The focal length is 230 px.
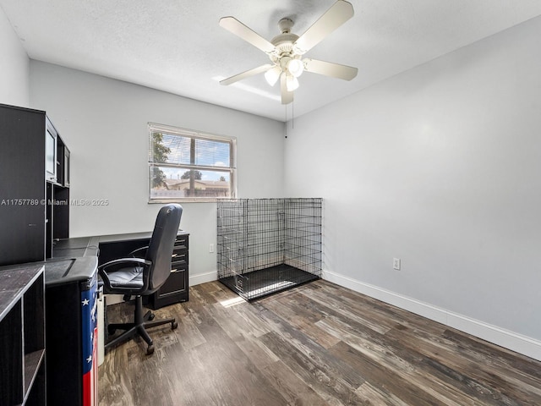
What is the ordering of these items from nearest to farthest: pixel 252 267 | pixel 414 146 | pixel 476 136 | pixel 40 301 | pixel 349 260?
pixel 40 301 → pixel 476 136 → pixel 414 146 → pixel 349 260 → pixel 252 267

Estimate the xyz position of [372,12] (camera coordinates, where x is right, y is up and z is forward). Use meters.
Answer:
(0.73, 1.37, 1.69)

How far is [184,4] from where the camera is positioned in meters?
1.62

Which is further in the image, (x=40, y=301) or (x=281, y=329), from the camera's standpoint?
(x=281, y=329)

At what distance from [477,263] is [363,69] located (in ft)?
7.10

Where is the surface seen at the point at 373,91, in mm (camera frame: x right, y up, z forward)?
(1237, 1338, 2822)

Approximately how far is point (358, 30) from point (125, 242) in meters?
2.87

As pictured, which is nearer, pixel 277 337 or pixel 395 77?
pixel 277 337

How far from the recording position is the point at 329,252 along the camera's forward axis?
11.2 ft

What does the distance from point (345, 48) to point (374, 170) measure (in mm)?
1368

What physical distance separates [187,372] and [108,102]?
109 inches

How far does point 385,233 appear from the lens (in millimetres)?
2746

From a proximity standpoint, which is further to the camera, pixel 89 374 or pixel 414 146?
pixel 414 146

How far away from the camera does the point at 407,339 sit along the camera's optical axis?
203 centimetres

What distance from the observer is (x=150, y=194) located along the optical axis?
2.90 metres

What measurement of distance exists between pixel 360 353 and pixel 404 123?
2293 millimetres

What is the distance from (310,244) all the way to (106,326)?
2690mm

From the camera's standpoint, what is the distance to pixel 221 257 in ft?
11.3

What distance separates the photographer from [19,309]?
0.75 m

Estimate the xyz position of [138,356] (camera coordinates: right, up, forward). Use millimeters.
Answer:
(-1031, -1195, 1826)

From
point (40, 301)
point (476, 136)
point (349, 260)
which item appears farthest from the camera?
point (349, 260)

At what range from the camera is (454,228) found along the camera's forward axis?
221 centimetres

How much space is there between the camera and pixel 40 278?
98 cm
